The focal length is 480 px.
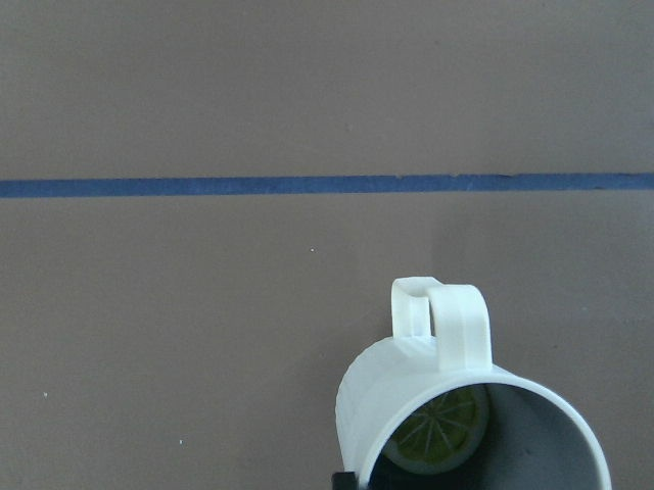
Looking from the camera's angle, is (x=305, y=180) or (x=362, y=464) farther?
(x=305, y=180)

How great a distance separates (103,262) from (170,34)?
135 mm

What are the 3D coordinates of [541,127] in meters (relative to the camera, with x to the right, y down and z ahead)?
(0.127, -0.072, 0.282)

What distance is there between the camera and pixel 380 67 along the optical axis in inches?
10.91

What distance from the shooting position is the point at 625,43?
0.937 ft

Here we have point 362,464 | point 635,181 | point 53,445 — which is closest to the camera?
point 362,464

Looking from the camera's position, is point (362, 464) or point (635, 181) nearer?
point (362, 464)

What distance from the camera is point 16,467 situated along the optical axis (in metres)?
0.261

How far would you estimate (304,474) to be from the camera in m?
0.270

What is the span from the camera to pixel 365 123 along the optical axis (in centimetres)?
27.6

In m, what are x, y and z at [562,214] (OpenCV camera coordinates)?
(0.139, -0.020, 0.282)

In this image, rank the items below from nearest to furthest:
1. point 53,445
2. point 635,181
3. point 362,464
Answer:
point 362,464 < point 53,445 < point 635,181

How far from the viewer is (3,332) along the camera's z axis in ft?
0.859

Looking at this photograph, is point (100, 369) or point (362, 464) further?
point (100, 369)

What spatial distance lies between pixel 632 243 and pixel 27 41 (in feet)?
1.213

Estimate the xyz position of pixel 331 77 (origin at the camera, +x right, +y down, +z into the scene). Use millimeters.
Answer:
(2, -99, 275)

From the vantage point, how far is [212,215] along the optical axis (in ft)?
0.885

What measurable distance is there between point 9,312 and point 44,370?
3.7cm

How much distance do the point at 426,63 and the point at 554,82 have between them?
0.078 metres

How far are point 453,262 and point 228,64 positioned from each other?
0.567 feet

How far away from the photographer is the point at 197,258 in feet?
0.882

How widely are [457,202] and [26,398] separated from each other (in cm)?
26.7

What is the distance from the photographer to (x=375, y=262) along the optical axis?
0.901ft
